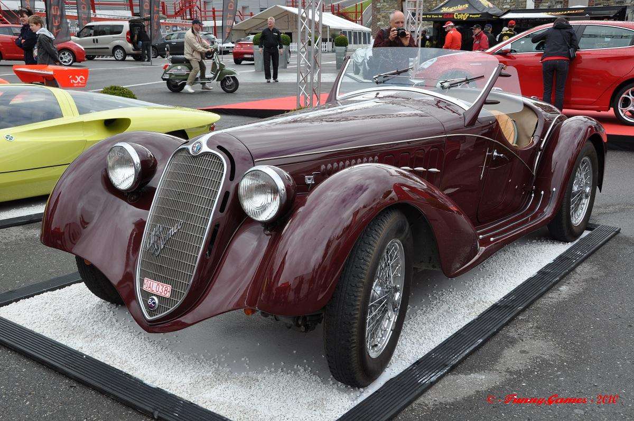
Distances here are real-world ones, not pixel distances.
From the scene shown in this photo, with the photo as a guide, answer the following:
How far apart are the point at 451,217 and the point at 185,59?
1404cm

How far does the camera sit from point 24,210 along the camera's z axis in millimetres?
5434

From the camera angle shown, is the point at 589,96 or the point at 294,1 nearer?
the point at 589,96

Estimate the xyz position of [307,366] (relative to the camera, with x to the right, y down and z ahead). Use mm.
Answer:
(-47, 747, 2814)

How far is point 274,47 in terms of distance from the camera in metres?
17.6

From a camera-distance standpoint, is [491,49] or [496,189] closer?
[496,189]

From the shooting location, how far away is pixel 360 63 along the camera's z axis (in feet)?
14.0

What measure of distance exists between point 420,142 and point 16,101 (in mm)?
4217

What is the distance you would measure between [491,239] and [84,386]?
2.42 m

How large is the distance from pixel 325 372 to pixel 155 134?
171 centimetres

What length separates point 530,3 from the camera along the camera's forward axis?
32.3m

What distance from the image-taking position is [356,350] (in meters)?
2.48

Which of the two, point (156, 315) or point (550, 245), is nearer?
point (156, 315)

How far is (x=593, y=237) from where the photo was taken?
4773 mm

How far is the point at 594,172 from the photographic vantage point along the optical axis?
4789 mm

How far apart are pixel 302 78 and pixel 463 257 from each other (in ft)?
27.7

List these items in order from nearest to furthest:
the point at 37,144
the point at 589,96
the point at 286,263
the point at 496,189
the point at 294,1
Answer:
the point at 286,263 → the point at 496,189 → the point at 37,144 → the point at 589,96 → the point at 294,1

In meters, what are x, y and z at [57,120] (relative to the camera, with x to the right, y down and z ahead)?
(-2.49, -0.87, 5.65)

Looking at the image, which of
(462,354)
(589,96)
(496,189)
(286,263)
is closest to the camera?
(286,263)

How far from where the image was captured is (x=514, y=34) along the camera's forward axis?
55.3 ft

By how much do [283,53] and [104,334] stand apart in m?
23.2

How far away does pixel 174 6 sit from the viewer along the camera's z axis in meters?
58.7

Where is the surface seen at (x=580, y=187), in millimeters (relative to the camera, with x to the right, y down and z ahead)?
(2093, -184, 4672)
